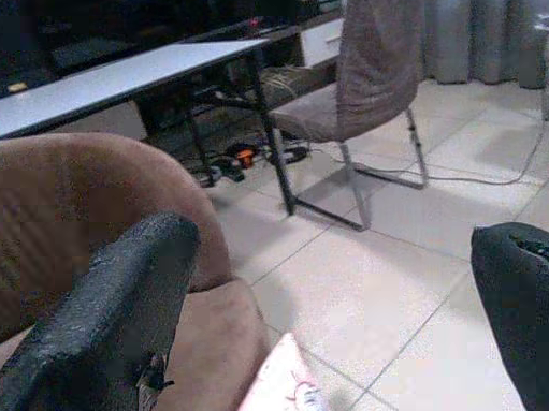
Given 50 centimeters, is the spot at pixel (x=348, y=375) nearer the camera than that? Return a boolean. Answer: false
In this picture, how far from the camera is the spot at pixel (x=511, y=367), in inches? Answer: 3.3 inches
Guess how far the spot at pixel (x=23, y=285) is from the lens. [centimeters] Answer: 92.2 centimeters
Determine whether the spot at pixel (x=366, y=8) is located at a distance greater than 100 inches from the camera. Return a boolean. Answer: false
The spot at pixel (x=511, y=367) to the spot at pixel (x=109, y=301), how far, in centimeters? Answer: 7.5 centimeters
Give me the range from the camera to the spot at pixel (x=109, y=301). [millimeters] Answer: 66 millimeters
